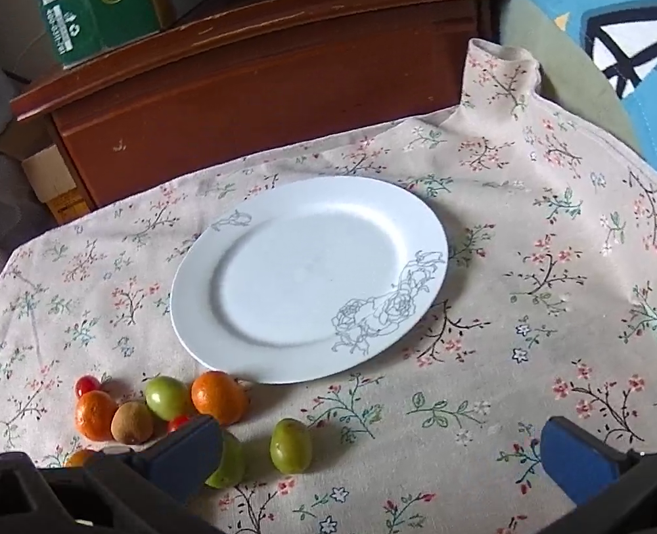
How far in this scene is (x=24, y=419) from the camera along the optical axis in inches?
12.44

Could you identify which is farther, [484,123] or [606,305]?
[484,123]

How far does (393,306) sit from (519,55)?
253 millimetres

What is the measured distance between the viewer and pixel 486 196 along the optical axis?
37.2 centimetres

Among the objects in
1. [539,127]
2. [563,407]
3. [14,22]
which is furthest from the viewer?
[14,22]

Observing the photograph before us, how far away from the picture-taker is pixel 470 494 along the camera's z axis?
0.696 ft

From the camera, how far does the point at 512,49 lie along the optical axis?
1.219 feet

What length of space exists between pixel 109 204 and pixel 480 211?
38.5 centimetres

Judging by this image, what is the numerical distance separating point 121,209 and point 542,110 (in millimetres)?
413

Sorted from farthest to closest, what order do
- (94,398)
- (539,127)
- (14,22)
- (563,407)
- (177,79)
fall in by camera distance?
(14,22) → (177,79) → (539,127) → (94,398) → (563,407)

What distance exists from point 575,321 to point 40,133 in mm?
754

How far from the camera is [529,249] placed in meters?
0.330

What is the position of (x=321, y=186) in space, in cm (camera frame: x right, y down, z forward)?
(-0.6, -6.8, 41.4)

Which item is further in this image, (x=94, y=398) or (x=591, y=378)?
(x=94, y=398)

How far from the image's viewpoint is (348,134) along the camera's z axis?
0.477m

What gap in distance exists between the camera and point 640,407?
21.8cm

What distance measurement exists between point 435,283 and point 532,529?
164 mm

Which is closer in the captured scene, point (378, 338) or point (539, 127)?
point (378, 338)

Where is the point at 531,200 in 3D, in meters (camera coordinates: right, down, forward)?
(0.157, -0.055, 0.358)

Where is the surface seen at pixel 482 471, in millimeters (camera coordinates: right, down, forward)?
(75, 102, 219)

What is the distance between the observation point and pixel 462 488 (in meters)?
0.216

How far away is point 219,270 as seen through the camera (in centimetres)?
37.5

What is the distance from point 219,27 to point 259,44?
0.043 m
